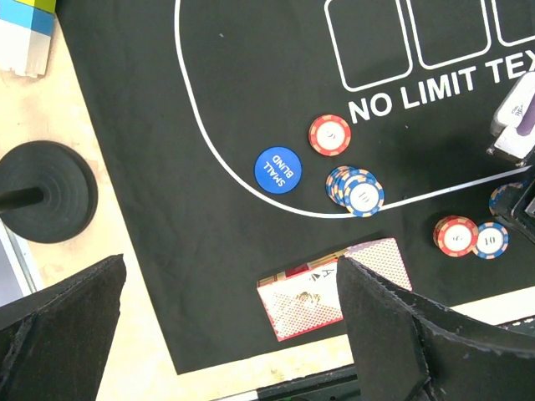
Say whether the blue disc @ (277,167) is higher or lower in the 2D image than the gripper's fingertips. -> higher
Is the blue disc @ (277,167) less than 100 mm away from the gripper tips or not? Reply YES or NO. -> NO
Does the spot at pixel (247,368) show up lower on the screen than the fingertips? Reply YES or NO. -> YES
